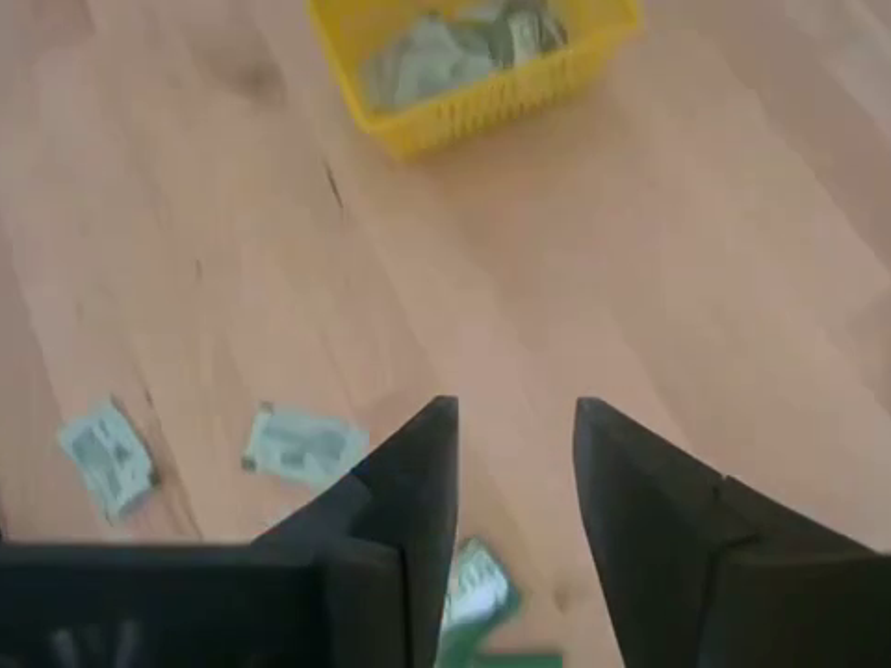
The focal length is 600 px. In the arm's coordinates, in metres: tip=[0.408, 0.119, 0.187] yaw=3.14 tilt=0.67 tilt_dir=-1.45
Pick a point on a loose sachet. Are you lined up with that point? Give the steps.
Loose sachet: at (474, 585)
Where the gripper would land if lowered vertically: (517, 489)
Error right in the picture ≈ -0.021 m
Error up in the picture ≈ -0.044 m
Picture right, in the arm's axes = (cos(yaw), sin(yaw)) = (cos(3.14), sin(3.14)) = (-1.000, 0.002)
Picture up, in the arm's axes = (-sin(yaw), cos(yaw)) = (-0.002, -1.000)
Move = error right · picture right + error up · picture up = -0.021 · (-1.000, 0.002) + (-0.044) · (-0.002, -1.000) = (0.021, 0.044) m
Target = tip + move = (0.408, 0.119) + (0.021, 0.044) = (0.429, 0.163) m
Length of the move = √(0.021² + 0.044²) = 0.049 m
Lined up (within 0.02 m)? 0.049 ≥ 0.02, so no
